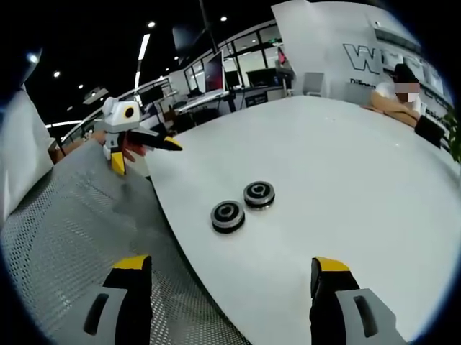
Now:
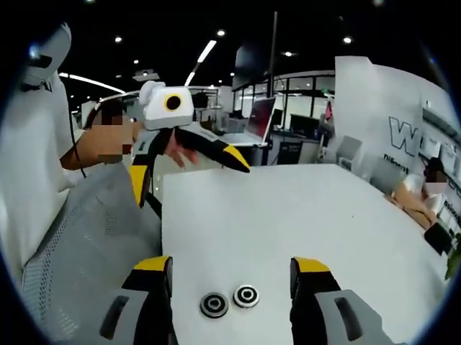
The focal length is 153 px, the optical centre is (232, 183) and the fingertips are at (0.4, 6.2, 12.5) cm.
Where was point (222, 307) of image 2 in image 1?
[236, 213]
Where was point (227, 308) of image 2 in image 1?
[242, 213]
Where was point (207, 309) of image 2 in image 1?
[219, 220]
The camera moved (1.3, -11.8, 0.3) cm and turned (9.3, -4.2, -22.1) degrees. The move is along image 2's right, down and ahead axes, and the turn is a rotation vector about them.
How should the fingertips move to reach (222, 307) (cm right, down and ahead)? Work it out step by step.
Match in image 1: (236, 213)
Lens distortion: too large to triangulate
Depth ≈ 16.8 cm
Right of the camera ≈ -1.4 cm
Down from the camera ≈ 18.3 cm
Offset = (right, down, depth) - fingertips = (-1.4, 18.3, 16.8) - (0.4, 6.2, 12.5) = (-1.8, 12.1, 4.3) cm
Between the fingers? no
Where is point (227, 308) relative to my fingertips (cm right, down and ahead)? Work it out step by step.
Match in image 1: (242, 213)
Lens distortion: too large to triangulate
Depth ≈ 17.2 cm
Right of the camera ≈ -0.6 cm
Down from the camera ≈ 18.9 cm
Offset = (right, down, depth) - fingertips = (-0.6, 18.9, 17.2) - (0.4, 6.2, 12.5) = (-1.0, 12.7, 4.7) cm
Between the fingers? no
